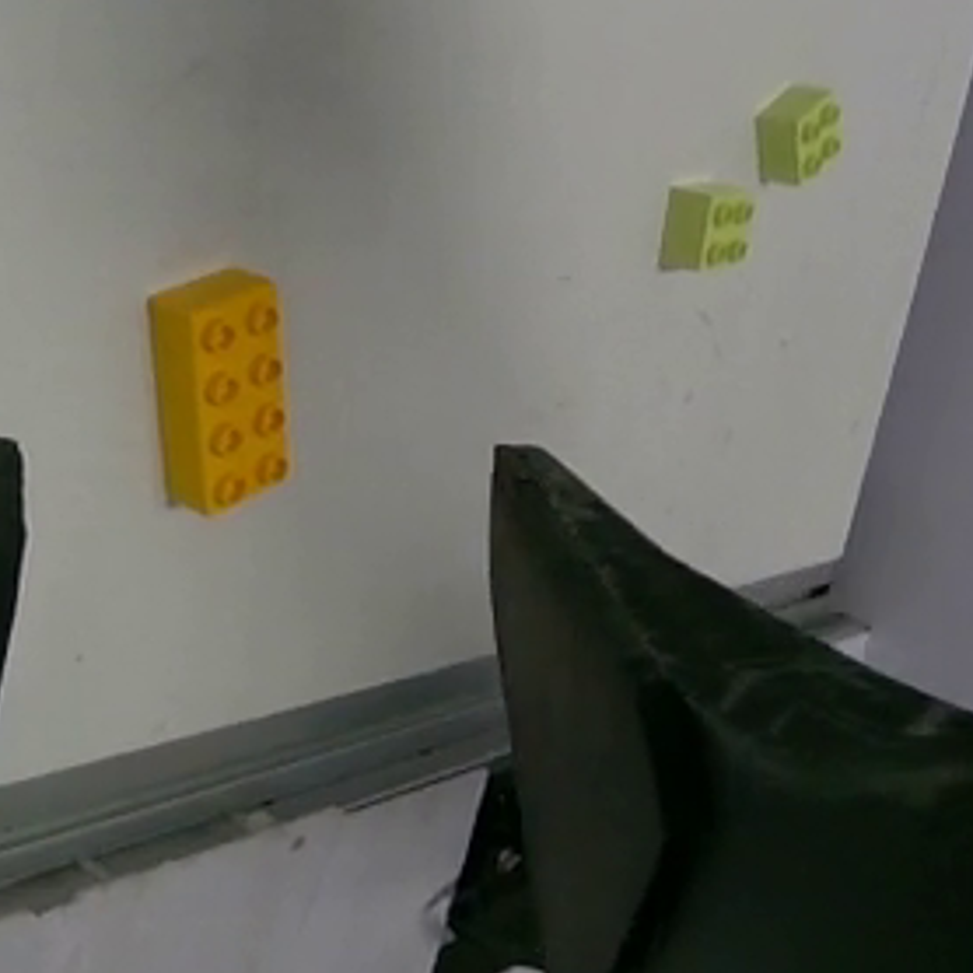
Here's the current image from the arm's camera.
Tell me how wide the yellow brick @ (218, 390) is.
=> About 3.7 centimeters.
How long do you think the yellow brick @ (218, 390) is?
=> I'd say 6.7 centimeters.
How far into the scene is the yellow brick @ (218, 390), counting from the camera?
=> Its depth is about 37.9 centimeters.
